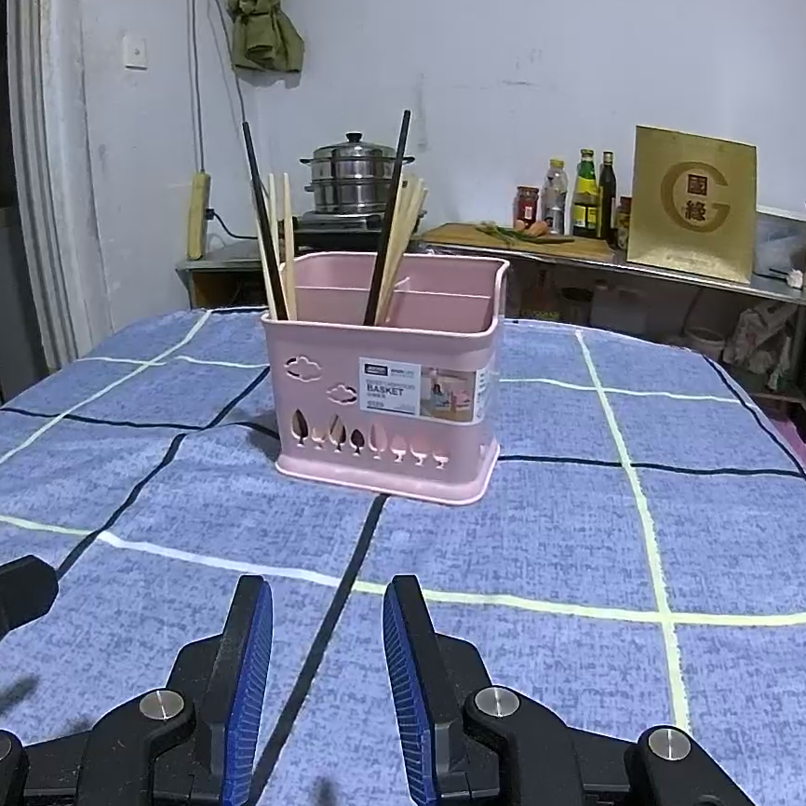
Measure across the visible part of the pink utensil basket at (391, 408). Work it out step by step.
True size ≈ 14.2 cm
Opposite edges: (271, 371), (495, 382)
Size in pixels = √((495 − 271)² + (382 − 371)²) = 224 px
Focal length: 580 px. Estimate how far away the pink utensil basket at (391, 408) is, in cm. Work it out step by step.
Distance = focal length × true size / size in pixels = 580 × 14.2 / 224 = 36.8 cm
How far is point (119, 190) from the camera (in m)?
1.21
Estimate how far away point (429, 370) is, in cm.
32.3
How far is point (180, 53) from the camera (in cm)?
124.6
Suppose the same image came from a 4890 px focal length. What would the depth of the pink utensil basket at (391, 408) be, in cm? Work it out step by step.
Distance = focal length × true size / size in pixels = 4890 × 14.2 / 224 = 310.0 cm
